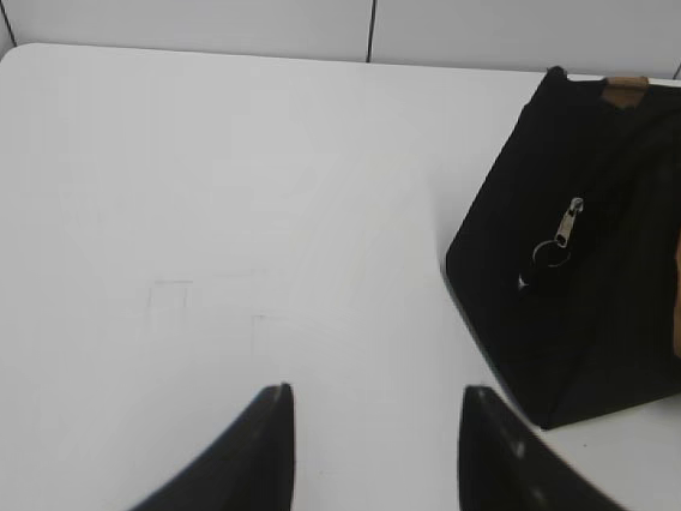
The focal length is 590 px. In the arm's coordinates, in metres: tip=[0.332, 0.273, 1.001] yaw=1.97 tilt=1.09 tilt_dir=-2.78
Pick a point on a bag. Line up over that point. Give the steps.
Bag: at (607, 276)
Where the gripper would land: below the image
Error right in the image ~ 0.135 m
Error up in the image ~ 0.156 m
Image right, in the arm's axes = (cos(yaw), sin(yaw)) = (cos(1.97), sin(1.97)) = (-0.389, 0.921)
Image up, in the arm's axes = (-sin(yaw), cos(yaw)) = (-0.921, -0.389)
Move = error right * image right + error up * image up = 0.135 * (-0.389, 0.921) + 0.156 * (-0.921, -0.389) = (-0.196, 0.064) m
New position = tip + move = (0.332, 0.273) + (-0.196, 0.064) = (0.136, 0.337) m
Length of the move = sqrt((-0.196)**2 + 0.064**2) = 0.206 m
Lined up before moving (within 0.02 m)? 0.206 >= 0.02, so no
